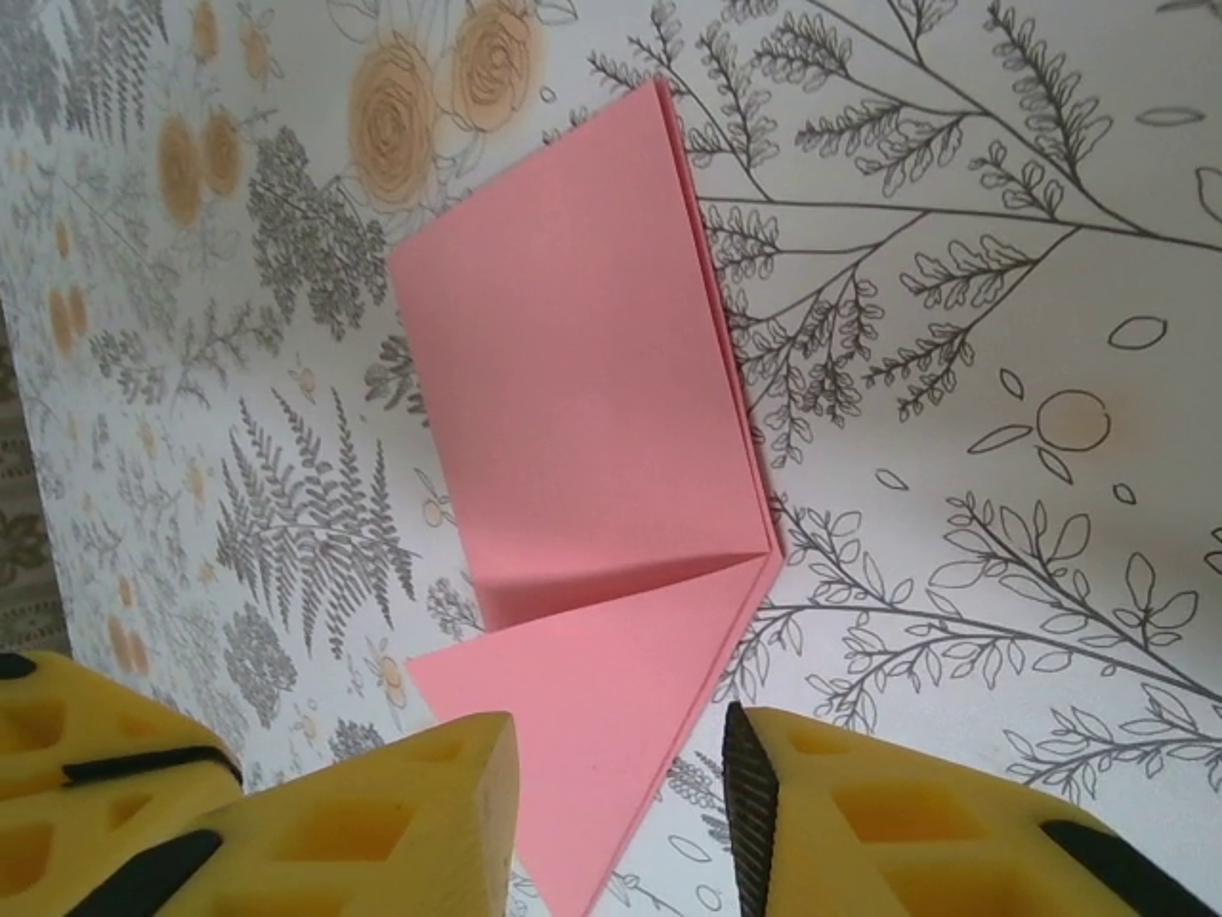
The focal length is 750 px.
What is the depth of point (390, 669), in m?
0.24
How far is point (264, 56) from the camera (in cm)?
22.9
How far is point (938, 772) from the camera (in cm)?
7.1
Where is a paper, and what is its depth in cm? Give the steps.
Position in the image: (573, 383)
Endpoints: (492, 182), (643, 811)
Apparent span = sqrt((643 - 492)^2 + (811 - 182)^2) = 647 px
Physical span ≈ 15.2 cm
Distance from the camera = focal length * physical span / apparent span = 750 * 15.2 / 647 = 17.6 cm
